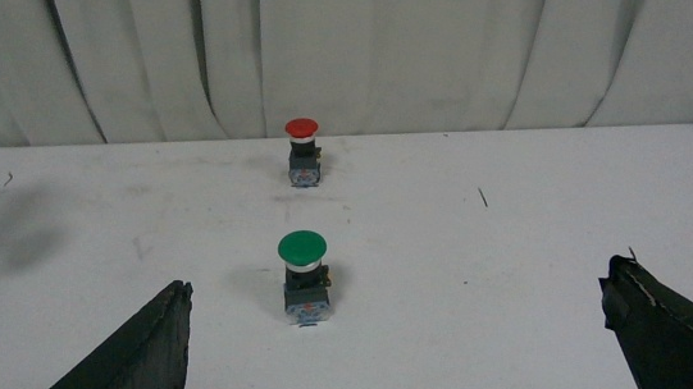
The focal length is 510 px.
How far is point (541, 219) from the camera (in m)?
0.548
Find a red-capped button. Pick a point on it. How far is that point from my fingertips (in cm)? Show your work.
Where the fingertips would meet: at (377, 282), depth ~ 10.0 cm
Red-capped button: at (301, 127), depth ~ 58.5 cm
Ahead = object depth - fingertip depth = 58.5 - 10.0 = 48.5 cm
Right of the fingertips ~ -4.9 cm
Down from the fingertips ~ -7.0 cm
Straight-line distance = sqrt(ahead**2 + right**2 + down**2) = sqrt(48.5**2 + (-4.9)**2 + (-7.0)**2) = 49.2 cm
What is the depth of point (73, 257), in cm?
51.7
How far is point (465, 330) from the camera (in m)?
0.420
